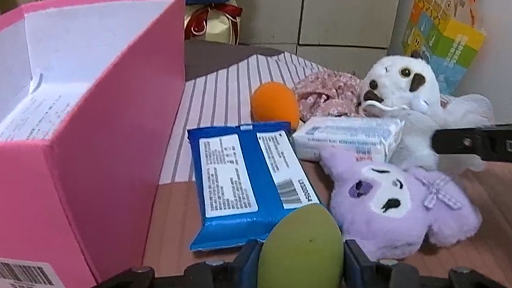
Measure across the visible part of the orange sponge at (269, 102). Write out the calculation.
Real span ≈ 4.4 cm
Endpoints: (250, 98), (299, 109)
Span in the image = √((299 − 250)² + (109 − 98)²) = 50 px
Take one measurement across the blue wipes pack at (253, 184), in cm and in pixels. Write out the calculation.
Real span ≈ 6.9 cm
Endpoints: (197, 189), (308, 181)
Span in the image = √((308 − 197)² + (189 − 181)²) = 111 px
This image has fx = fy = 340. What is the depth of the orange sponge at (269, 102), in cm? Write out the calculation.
Depth = focal length × real span / span in the image = 340 × 4.4 / 50 = 29.9 cm
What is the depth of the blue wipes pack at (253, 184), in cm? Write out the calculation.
Depth = focal length × real span / span in the image = 340 × 6.9 / 111 = 21.1 cm
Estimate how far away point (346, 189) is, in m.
0.20
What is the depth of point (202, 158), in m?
0.22
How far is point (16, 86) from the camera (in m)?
0.27
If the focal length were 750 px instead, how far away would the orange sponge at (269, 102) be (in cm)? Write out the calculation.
Depth = focal length × real span / span in the image = 750 × 4.4 / 50 = 66.0 cm
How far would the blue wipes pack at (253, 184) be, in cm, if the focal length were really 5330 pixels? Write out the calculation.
Depth = focal length × real span / span in the image = 5330 × 6.9 / 111 = 331.3 cm
